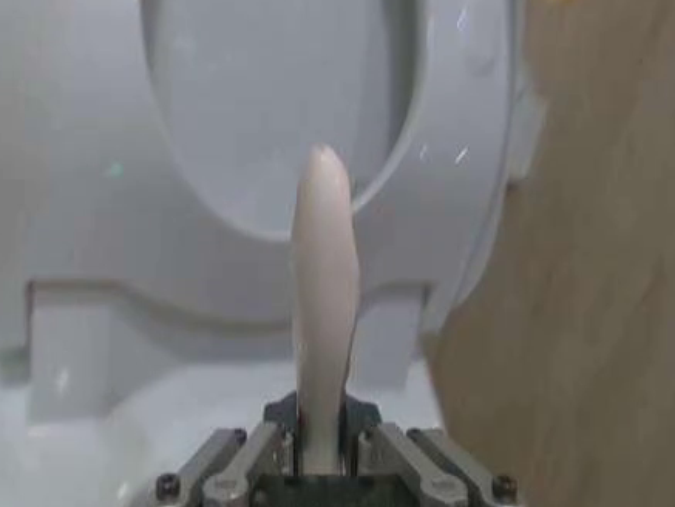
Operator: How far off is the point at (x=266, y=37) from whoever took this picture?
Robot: About 36.5 cm.
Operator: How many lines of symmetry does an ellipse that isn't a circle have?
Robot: It has two lines of symmetry, along its long and short axes.
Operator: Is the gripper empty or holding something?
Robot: Holding something
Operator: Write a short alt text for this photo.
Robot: Gripper holding a pale handle-like object over a white toilet seat
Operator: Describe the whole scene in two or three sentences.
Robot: A dark and grey gripper at the bottom of the view holds a long, pale object with a rounded tip. Behind it is a glossy white fixture with an oval opening that looks like a toilet seat. A brownish floor runs down the right side, and the picture is slightly blurry.
